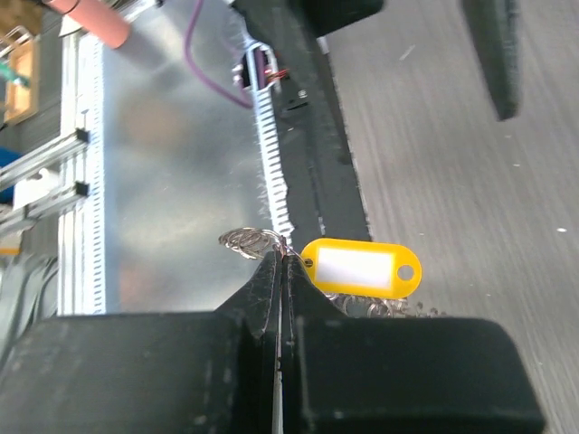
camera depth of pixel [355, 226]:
44.1 centimetres
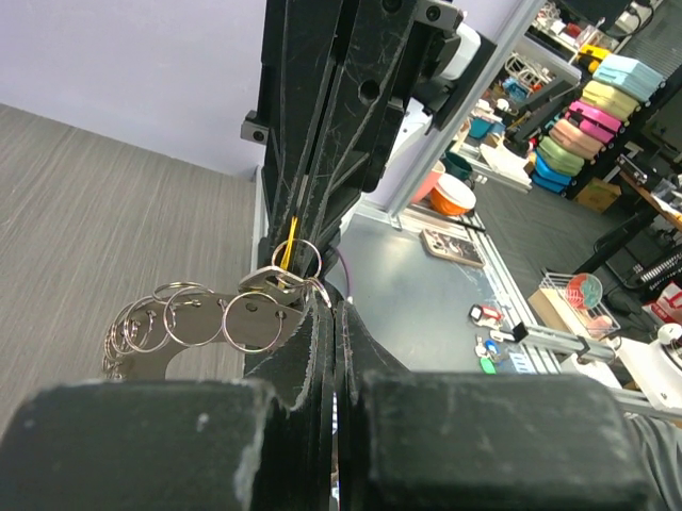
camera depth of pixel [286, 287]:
16.4 centimetres
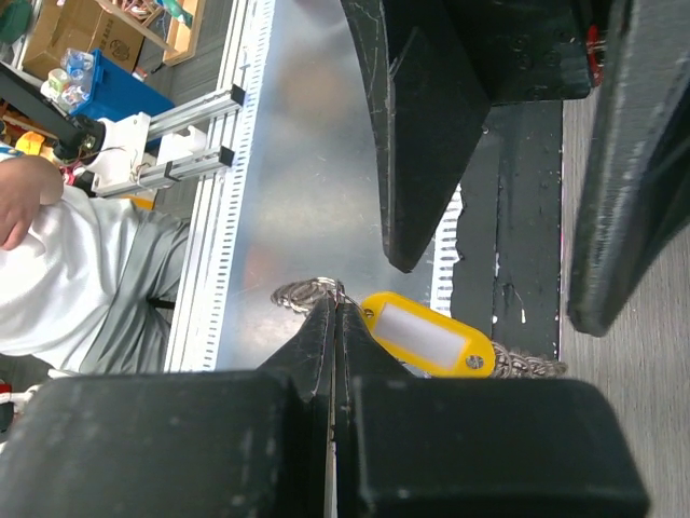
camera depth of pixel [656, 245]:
9.5 centimetres
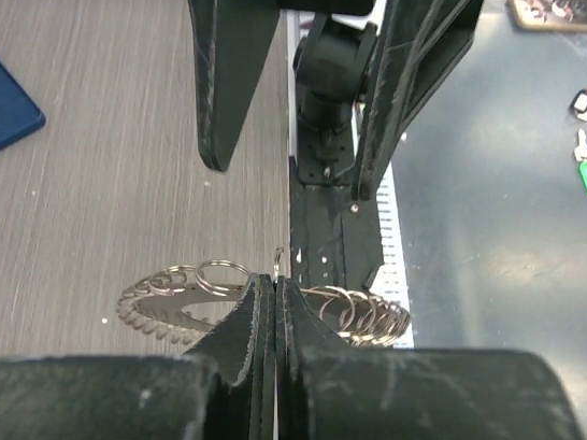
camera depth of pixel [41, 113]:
49.3 centimetres
